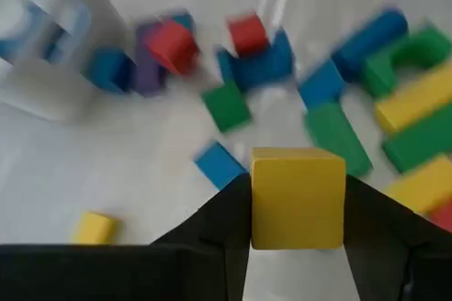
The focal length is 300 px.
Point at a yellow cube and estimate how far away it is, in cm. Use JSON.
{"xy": [97, 226], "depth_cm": 22.3}
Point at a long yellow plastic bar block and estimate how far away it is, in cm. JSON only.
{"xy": [435, 182], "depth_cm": 19.7}
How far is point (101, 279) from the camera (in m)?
0.037
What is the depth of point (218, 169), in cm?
22.5
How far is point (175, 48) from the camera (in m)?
0.236
